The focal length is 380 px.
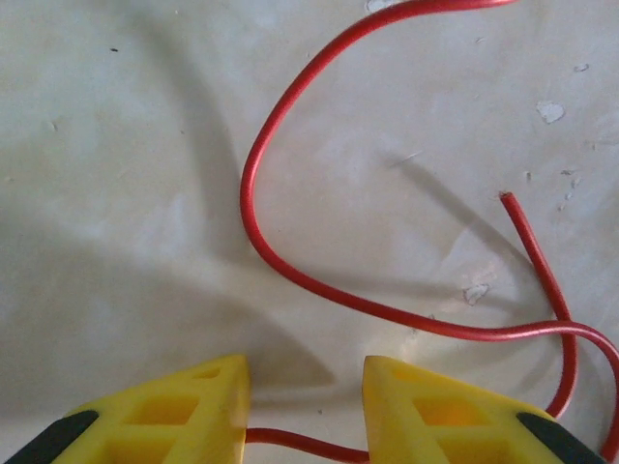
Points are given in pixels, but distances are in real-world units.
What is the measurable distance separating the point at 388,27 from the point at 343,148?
3.5cm

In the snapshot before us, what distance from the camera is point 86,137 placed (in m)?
0.093

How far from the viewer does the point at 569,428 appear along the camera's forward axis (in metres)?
0.102

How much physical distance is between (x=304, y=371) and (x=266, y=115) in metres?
0.066

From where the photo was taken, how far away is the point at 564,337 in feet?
0.336

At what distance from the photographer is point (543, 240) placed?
4.08 inches

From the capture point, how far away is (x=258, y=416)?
0.094 metres

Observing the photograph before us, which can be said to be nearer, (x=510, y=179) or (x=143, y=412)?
(x=143, y=412)

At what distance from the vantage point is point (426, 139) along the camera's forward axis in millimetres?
101

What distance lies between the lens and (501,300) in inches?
4.00

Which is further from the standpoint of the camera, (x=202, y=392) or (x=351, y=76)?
(x=351, y=76)

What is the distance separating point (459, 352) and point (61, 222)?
0.106 m

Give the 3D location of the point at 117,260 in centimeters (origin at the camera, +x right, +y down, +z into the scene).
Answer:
(-4.5, 0.6, 9.2)

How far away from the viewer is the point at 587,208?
0.105 m

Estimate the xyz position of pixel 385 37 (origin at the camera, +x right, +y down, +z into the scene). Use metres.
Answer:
(0.022, -0.053, 0.101)

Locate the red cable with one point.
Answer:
[252,155]
